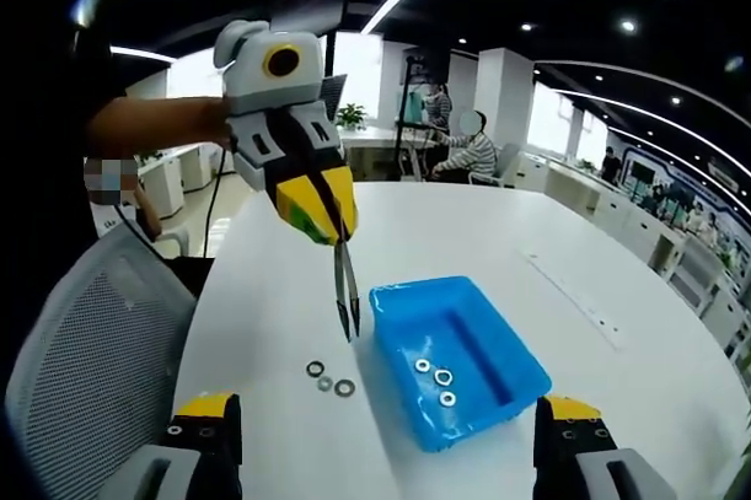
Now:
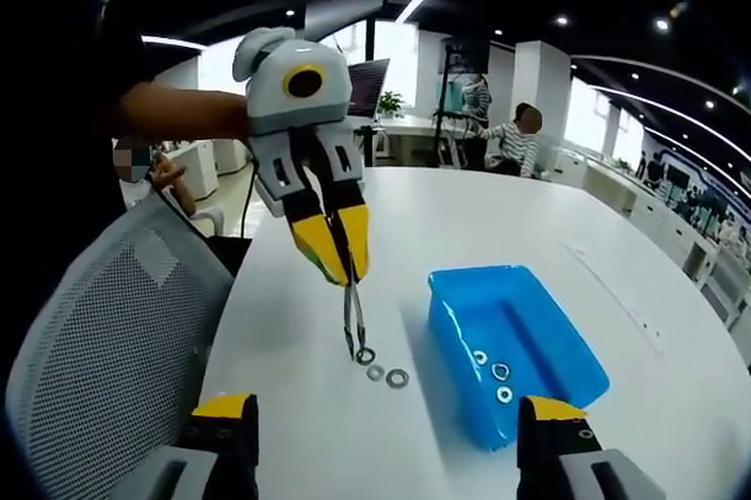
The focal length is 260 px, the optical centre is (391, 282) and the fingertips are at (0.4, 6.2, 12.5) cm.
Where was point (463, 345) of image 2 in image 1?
[405, 355]
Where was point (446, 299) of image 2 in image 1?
[388, 313]
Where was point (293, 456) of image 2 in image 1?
[255, 461]
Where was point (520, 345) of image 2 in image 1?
[466, 352]
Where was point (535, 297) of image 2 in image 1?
[477, 306]
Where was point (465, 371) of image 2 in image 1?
[407, 379]
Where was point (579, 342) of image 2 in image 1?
[520, 346]
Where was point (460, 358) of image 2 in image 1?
[402, 367]
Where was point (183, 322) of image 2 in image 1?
[152, 344]
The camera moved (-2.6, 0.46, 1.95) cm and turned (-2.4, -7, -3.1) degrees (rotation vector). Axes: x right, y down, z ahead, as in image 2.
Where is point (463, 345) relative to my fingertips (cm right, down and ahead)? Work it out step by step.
Match in image 1: (405, 355)
Lens distortion: too large to triangulate
Depth by eye ≈ 18.6 cm
Right of the camera ≈ 5.4 cm
Down from the camera ≈ 4.7 cm
Offset = (right, down, depth) - fingertips = (5.4, 4.7, 18.6) - (0.4, 6.2, 12.5) = (5.0, -1.5, 6.1) cm
Would the fingertips close on that exact spot? no
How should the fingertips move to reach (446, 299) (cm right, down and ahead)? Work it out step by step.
Match in image 1: (388, 313)
Lens distortion: small
With the camera's turn undone = (388, 313) rotated by (2.4, 7, 3.1) degrees = (418, 303)
Parallax in x = 418 - 446 = -28 px
Pixels from centre = 418 - 391 = 27 px
Depth = (focal length × move right - pixels from centre × move ahead) / parallax = (260 × (-2.6) - 27 × 1.95) / (-28) = (-676 - 52.65) / (-28) = -728.65 / (-28) = 26.0 cm
Right of the camera = (x - centre x) × depth / focal length = (446 - 391) × 26.0 / 260 = 5.5 cm
Down from the camera = (y - centre y) × depth / focal length = (299 - 282) × 26.0 / 260 = 1.7 cm
Offset = (right, down, depth) - fingertips = (5.5, 1.7, 26.0) - (0.4, 6.2, 12.5) = (5.1, -4.5, 13.5) cm
Would the fingertips close on that exact spot? no
